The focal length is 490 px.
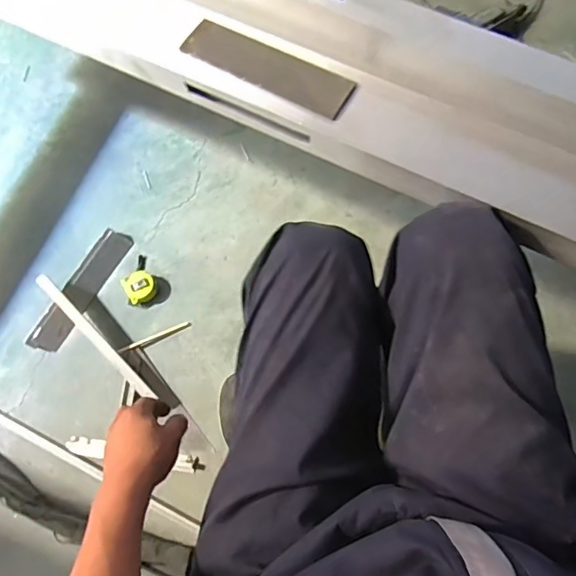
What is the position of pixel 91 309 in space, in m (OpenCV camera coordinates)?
(-0.398, 0.043, 1.001)

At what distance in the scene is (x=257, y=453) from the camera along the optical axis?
1.545 feet

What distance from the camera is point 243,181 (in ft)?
3.60

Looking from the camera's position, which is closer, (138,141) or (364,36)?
(364,36)

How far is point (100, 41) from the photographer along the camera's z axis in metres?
0.67

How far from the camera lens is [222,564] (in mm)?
444

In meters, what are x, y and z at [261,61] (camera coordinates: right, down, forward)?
(-0.032, -0.276, 0.598)

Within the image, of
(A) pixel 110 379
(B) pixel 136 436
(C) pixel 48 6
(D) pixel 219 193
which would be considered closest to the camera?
(B) pixel 136 436

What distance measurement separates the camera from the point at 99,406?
3.067 ft

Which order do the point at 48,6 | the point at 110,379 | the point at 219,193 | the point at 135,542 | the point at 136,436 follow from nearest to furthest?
1. the point at 135,542
2. the point at 136,436
3. the point at 48,6
4. the point at 110,379
5. the point at 219,193

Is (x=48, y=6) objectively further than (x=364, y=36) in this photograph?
Yes

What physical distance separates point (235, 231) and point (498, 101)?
25.33 inches

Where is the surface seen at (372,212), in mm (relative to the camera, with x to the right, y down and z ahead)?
(181, -163, 1055)

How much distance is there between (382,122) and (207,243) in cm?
58.7

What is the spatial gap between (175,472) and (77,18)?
0.74 metres

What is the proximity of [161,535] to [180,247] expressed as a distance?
0.56 meters

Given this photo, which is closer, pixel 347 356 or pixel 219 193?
pixel 347 356

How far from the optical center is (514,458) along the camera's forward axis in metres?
0.41

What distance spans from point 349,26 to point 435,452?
46.7cm

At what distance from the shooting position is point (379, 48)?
1.836ft

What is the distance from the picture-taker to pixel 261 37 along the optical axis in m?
0.60

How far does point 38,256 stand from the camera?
1063 mm

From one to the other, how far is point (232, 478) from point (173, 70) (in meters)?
0.48
